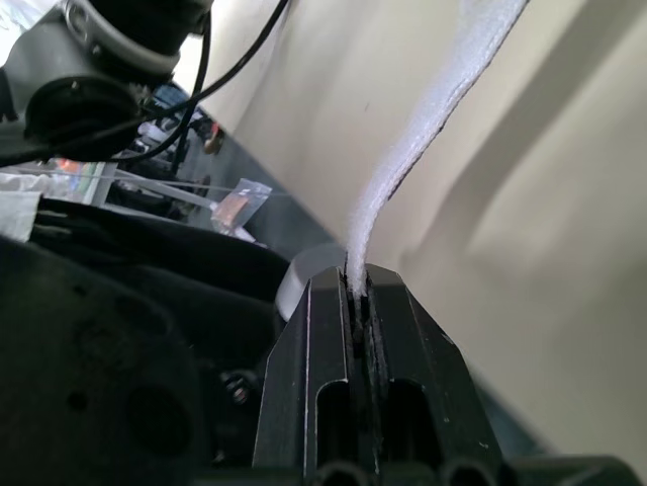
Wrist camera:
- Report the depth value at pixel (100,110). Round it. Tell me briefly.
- Looking through the camera, pixel (100,110) is about 23 centimetres away.
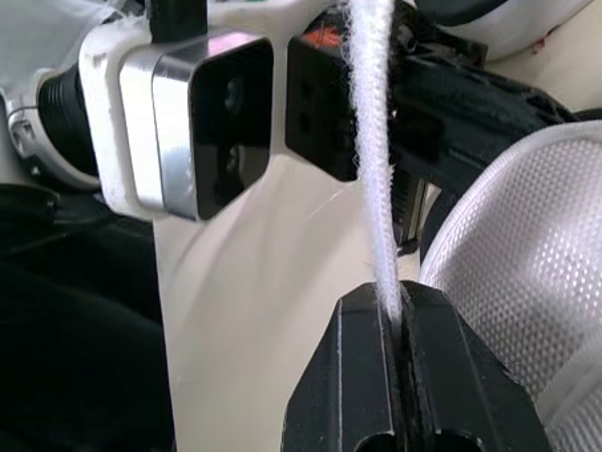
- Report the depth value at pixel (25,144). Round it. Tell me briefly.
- Looking through the camera, pixel (25,144) is about 25 centimetres away.
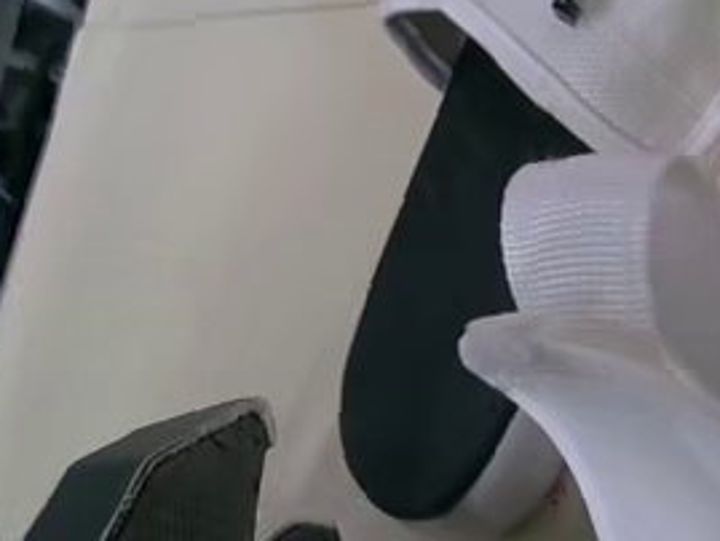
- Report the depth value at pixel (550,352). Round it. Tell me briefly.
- Looking through the camera, pixel (550,352) is about 14 centimetres away.
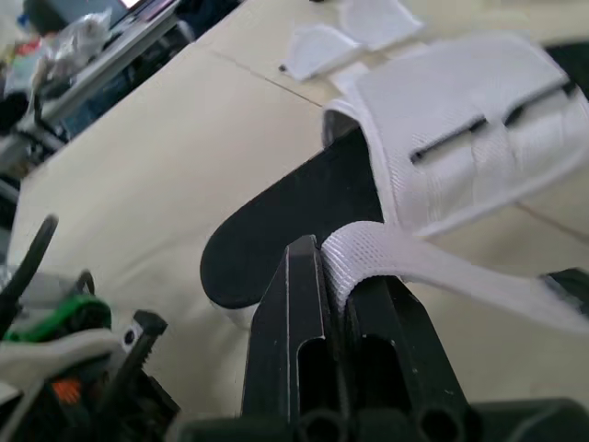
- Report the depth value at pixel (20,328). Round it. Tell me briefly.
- Looking through the camera, pixel (20,328) is about 17 centimetres away.
